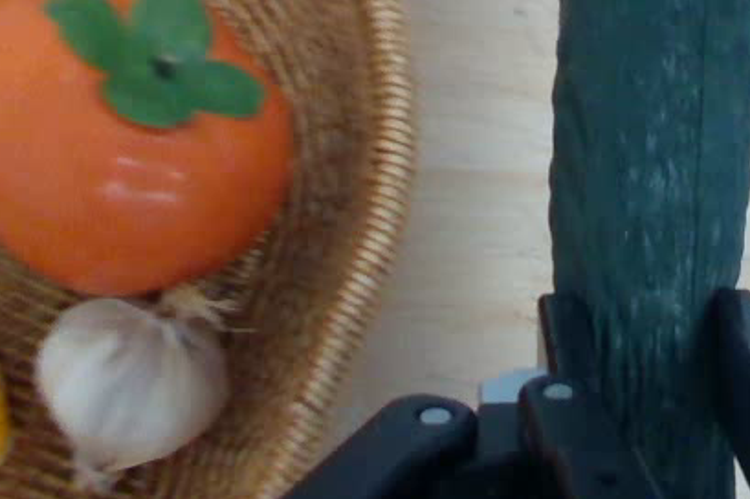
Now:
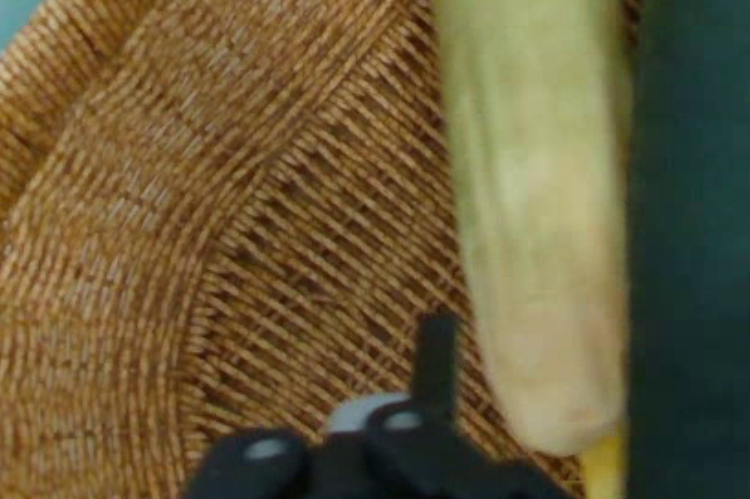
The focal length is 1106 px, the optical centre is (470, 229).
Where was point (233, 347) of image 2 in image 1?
out of view
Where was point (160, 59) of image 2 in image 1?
out of view
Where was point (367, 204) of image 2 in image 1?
out of view
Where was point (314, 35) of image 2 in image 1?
out of view
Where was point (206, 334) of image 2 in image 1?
out of view
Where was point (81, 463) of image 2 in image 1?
out of view
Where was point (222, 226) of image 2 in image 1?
out of view
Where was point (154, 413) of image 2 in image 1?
out of view
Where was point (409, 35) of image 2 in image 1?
out of view
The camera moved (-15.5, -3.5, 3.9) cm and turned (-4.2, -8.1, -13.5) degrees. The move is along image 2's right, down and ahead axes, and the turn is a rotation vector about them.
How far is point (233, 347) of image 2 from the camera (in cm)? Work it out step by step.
Same point in image 1: out of view, so can't triangulate
Depth by eye ≈ 30.7 cm
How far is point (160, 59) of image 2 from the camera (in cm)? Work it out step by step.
Same point in image 1: out of view, so can't triangulate
Depth by eye ≈ 27.3 cm
